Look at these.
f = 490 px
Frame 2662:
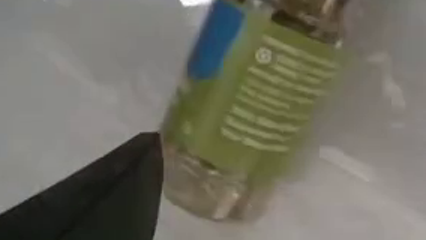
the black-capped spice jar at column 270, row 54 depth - 136 millimetres
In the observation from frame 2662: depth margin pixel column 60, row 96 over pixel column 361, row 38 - 66 millimetres
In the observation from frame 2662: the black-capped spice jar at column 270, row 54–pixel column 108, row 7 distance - 100 millimetres
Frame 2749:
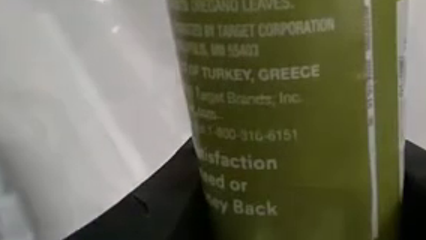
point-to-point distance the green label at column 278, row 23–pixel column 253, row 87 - 10 millimetres
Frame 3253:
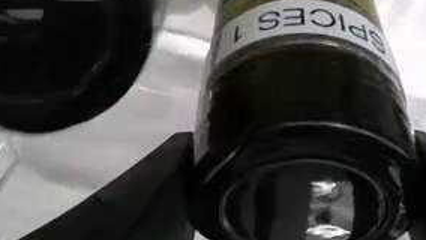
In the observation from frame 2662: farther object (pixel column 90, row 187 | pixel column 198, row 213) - pixel column 198, row 213
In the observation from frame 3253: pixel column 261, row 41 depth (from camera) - 95 millimetres
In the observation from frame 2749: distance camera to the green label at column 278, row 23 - 64 millimetres
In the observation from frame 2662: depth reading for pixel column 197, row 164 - 150 millimetres
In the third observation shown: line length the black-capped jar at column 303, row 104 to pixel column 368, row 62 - 19 millimetres
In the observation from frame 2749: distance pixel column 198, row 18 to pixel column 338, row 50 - 20 millimetres
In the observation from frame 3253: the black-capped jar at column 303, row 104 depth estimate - 81 millimetres
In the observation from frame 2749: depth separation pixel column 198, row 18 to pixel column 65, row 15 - 324 millimetres
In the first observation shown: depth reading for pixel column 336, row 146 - 173 millimetres
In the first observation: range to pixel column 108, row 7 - 209 millimetres
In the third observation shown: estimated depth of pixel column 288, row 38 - 93 millimetres
